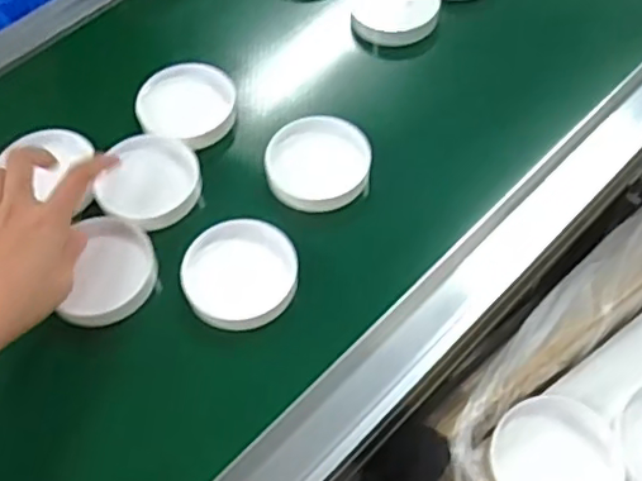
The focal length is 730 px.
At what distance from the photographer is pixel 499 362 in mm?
471

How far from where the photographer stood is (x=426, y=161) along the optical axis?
1.587m

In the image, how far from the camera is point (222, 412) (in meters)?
0.491

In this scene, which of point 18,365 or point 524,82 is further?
point 524,82

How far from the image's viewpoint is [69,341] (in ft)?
1.610

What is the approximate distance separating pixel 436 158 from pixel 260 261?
3.708 feet

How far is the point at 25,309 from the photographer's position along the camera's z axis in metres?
0.440

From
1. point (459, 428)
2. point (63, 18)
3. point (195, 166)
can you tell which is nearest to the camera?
point (459, 428)

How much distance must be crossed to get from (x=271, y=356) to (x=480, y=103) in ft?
3.805

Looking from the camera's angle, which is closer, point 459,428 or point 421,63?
point 459,428

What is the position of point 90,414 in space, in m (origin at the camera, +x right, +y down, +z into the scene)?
(-0.154, 0.116, 0.484)

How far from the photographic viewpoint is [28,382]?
48.2 centimetres

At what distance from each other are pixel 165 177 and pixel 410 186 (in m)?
1.101

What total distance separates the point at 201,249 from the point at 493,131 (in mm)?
1153

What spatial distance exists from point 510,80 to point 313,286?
0.597m

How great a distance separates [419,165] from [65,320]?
3.908ft

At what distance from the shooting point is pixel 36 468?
0.472 m

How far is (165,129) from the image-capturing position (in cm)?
57.9

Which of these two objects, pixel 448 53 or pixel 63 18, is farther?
pixel 448 53

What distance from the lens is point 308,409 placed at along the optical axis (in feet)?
1.511

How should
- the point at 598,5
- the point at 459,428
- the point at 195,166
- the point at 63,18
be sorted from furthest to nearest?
the point at 598,5
the point at 63,18
the point at 195,166
the point at 459,428

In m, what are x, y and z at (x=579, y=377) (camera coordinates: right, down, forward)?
(0.170, 0.091, 0.482)

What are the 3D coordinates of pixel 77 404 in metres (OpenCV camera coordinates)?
(-0.163, 0.110, 0.485)
